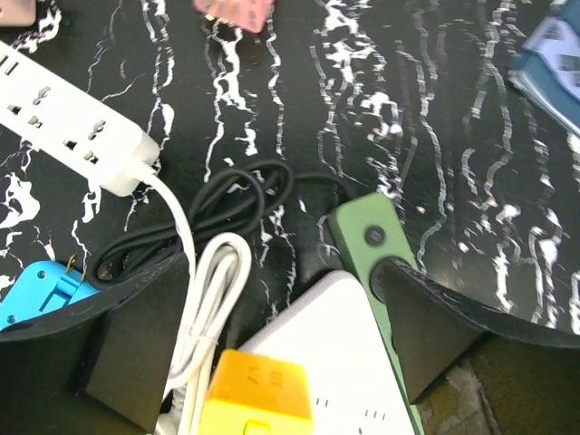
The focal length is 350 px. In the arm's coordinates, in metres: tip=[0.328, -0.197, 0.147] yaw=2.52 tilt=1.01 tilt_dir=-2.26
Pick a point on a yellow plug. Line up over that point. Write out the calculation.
Yellow plug: pixel (258, 396)
Spot straight below the gripper: (269, 269)
Error right in the picture: about -0.009 m
Error up in the picture: about -0.069 m
Picture right, in the arm's axes = (cos(yaw), sin(yaw)) = (cos(2.52), sin(2.52)) = (-0.813, 0.582)
Picture up, in the arm's axes = (-sin(yaw), cos(yaw)) = (-0.582, -0.813)
Move = error right * picture right + error up * picture up = -0.009 * (-0.813, 0.582) + (-0.069) * (-0.582, -0.813) = (0.047, 0.051) m
Target = tip + move = (0.328, -0.197) + (0.047, 0.051) = (0.375, -0.146) m
Length of the move = sqrt(0.047^2 + 0.051^2) = 0.069 m
Lined up before moving (within 0.02 m)? 0.069 >= 0.02, so no
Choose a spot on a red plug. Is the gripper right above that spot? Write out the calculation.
Red plug: pixel (246, 14)
Spot straight below the gripper: (269, 269)
Error right in the picture: about -0.023 m
Error up in the picture: about 0.206 m
Picture right, in the arm's axes = (cos(yaw), sin(yaw)) = (cos(2.52), sin(2.52)) = (-0.813, 0.582)
Picture up, in the arm's axes = (-sin(yaw), cos(yaw)) = (-0.582, -0.813)
Move = error right * picture right + error up * picture up = -0.023 * (-0.813, 0.582) + 0.206 * (-0.582, -0.813) = (-0.101, -0.181) m
Target = tip + move = (0.328, -0.197) + (-0.101, -0.181) = (0.227, -0.378) m
Length of the move = sqrt((-0.101)^2 + (-0.181)^2) = 0.207 m
Lined up (within 0.02 m)? 0.207 >= 0.02, so no
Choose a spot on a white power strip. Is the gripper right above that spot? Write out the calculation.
White power strip: pixel (49, 112)
Spot straight below the gripper: (269, 269)
Error right in the picture: about -0.156 m
Error up in the picture: about 0.105 m
Picture right, in the arm's axes = (cos(yaw), sin(yaw)) = (cos(2.52), sin(2.52)) = (-0.813, 0.582)
Picture up, in the arm's axes = (-sin(yaw), cos(yaw)) = (-0.582, -0.813)
Move = error right * picture right + error up * picture up = -0.156 * (-0.813, 0.582) + 0.105 * (-0.582, -0.813) = (0.066, -0.176) m
Target = tip + move = (0.328, -0.197) + (0.066, -0.176) = (0.394, -0.373) m
Length of the move = sqrt(0.066^2 + (-0.176)^2) = 0.188 m
Lined up (within 0.02 m)? 0.188 >= 0.02, so no
